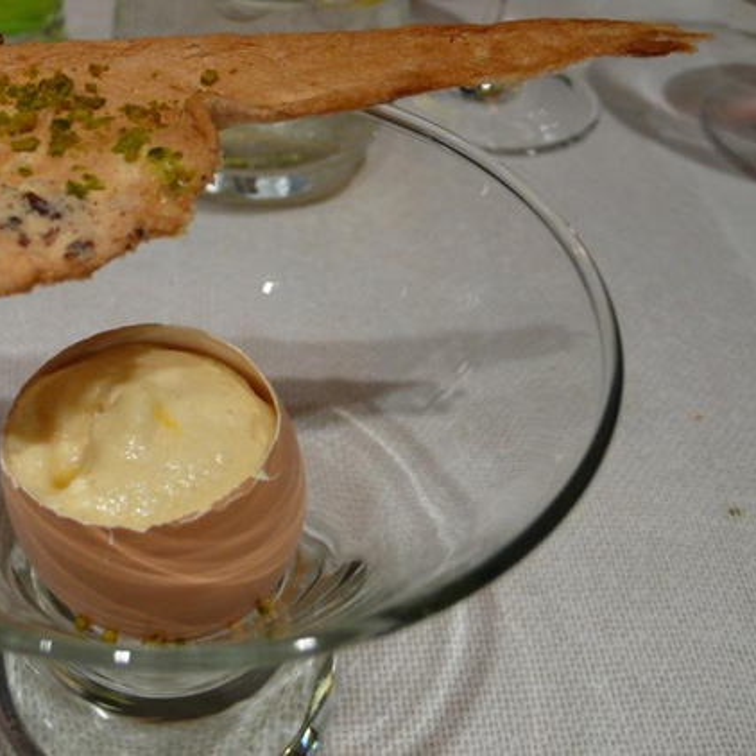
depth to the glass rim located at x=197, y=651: 0.159 m
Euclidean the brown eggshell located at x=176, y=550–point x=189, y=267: 0.087 m
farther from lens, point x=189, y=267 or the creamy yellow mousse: point x=189, y=267
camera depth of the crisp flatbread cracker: 0.181 m
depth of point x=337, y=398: 0.253 m
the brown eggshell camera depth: 0.189 m
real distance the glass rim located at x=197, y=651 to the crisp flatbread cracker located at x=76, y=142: 0.072 m
